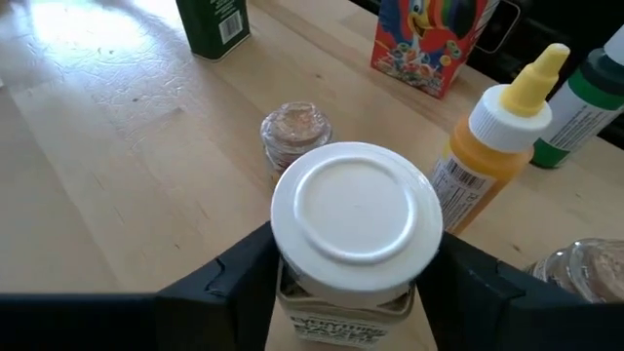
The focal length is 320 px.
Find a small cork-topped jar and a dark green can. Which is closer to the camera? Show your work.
Small cork-topped jar: pixel (295, 132), depth ≈ 16.5 cm
Dark green can: pixel (215, 23), depth ≈ 26.7 cm
Compare the depths: 16.5 < 26.7
Closer: small cork-topped jar
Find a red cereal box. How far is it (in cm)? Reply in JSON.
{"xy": [435, 39], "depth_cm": 23.5}
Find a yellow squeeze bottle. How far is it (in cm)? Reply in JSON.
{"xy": [497, 141], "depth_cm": 12.7}
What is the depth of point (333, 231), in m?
0.076
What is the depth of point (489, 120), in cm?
12.5
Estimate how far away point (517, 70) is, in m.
0.288
